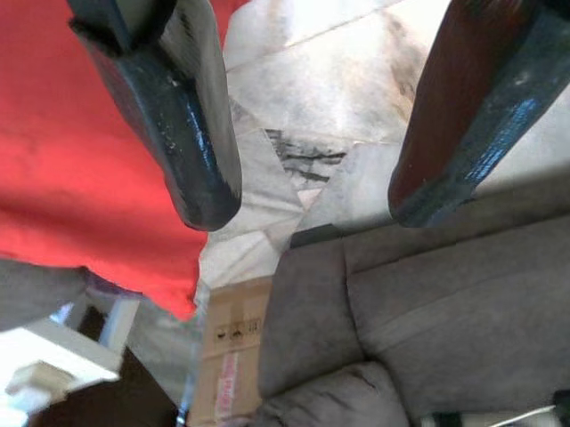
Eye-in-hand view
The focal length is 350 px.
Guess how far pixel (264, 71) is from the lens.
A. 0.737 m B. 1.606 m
A. 0.737 m
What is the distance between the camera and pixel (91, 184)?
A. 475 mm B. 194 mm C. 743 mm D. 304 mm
D. 304 mm
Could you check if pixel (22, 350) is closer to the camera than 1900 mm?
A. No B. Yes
B. Yes
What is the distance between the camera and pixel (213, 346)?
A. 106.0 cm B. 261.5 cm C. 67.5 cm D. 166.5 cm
A. 106.0 cm
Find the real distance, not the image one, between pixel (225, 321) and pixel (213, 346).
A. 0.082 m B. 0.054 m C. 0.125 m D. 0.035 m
A. 0.082 m
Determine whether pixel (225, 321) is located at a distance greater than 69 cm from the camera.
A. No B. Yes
B. Yes
